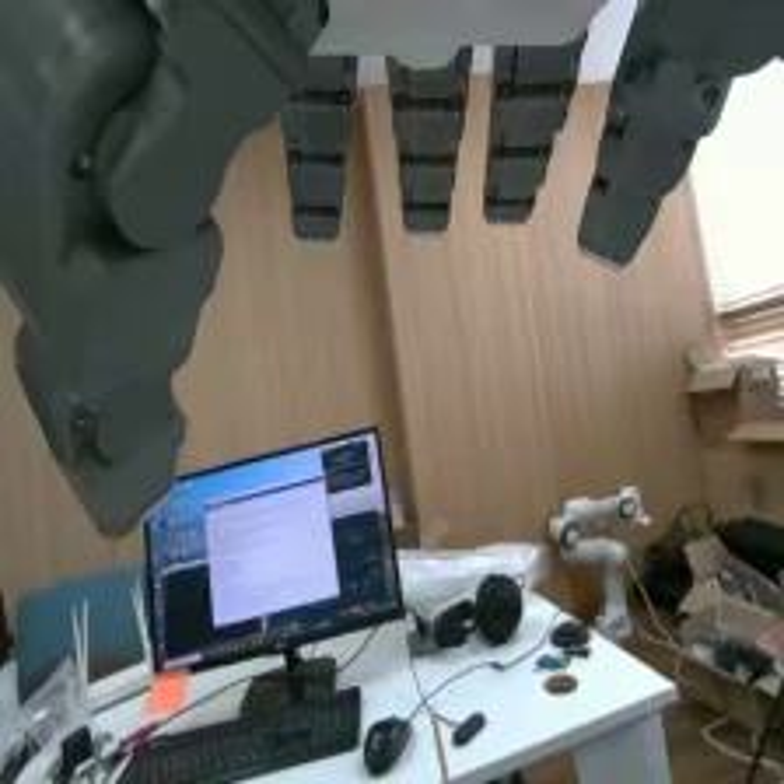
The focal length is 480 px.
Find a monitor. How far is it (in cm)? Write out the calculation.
Position in the image: (288, 551)
Endpoints: (149, 574), (390, 530)
Span in the image = sqrt((390 - 149)^2 + (574 - 530)^2) = 245 px
Physical span: about 52.9 cm
Distance = focal length * physical span / span in the image = 480 * 52.9 / 245 = 103.6 cm
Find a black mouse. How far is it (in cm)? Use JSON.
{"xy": [386, 740], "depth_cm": 75.4}
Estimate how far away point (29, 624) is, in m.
2.173
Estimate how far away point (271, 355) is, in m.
2.649
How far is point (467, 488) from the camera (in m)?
2.627
